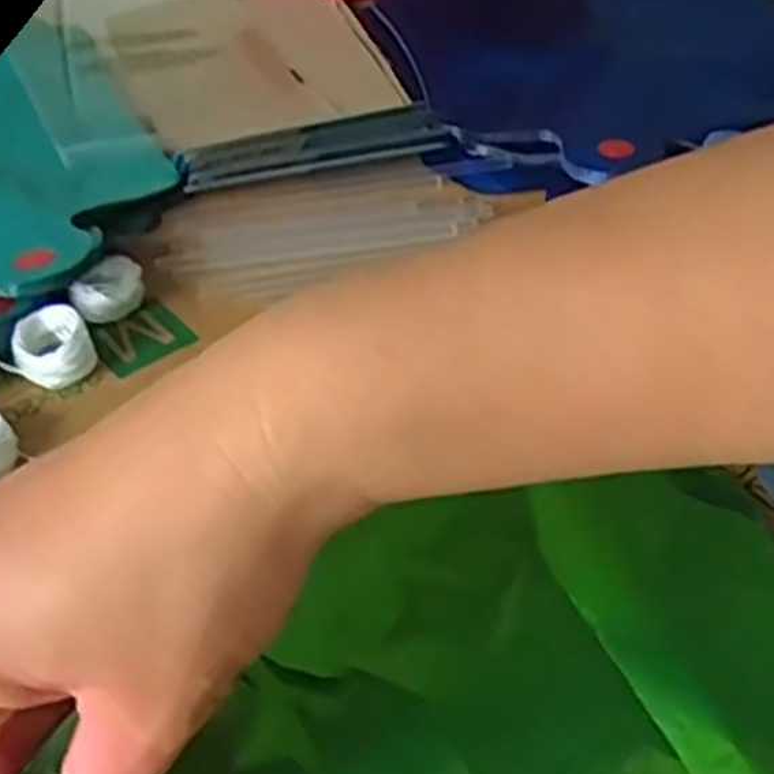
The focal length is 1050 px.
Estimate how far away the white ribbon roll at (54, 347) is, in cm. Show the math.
Endpoints: (10, 347), (95, 347)
Physical size ~ 3.1 cm
Size in the image = 95 - 10 = 85 px
Distance from the camera = focal length * physical size / size in the image = 1050 * 3.1 / 85 = 38.3 cm
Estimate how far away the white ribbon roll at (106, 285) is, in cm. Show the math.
Endpoints: (80, 315), (141, 266)
Physical size ~ 2.9 cm
Size in the image = sqrt((141 - 80)**2 + (315 - 266)**2) = 78 px
Distance from the camera = focal length * physical size / size in the image = 1050 * 2.9 / 78 = 39.0 cm
